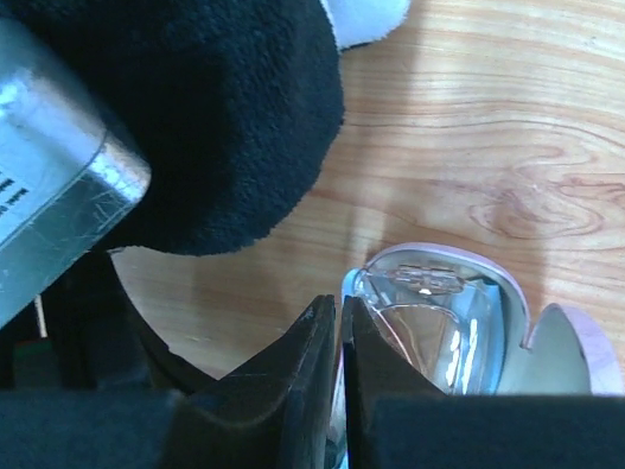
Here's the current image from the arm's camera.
Query: Based on this photo, what's the distance between the spot at (319,355) and the spot at (491,381)? I need it in centimetres. Just the number.
Result: 9.9
Query: Where along the depth axis is the spot at (100,144), counting from the camera? I need it in centimetres. Just the number.
Result: 7.7
Query: Pick the farther one: the spot at (319,355) or the spot at (93,197).
Result: spot at (319,355)
Query: Roughly how far is the spot at (100,144) from the spot at (93,197) in the actual scene? I need it in centimetres. Just the number.
Result: 0.8
Query: distance camera the spot at (557,143)
I need it in centimetres. Just the number.
Result: 16.4
Query: Tell me how far into the scene the spot at (491,381) sits, measured from the camera. I need it in centimetres. Just the number.
Result: 17.9
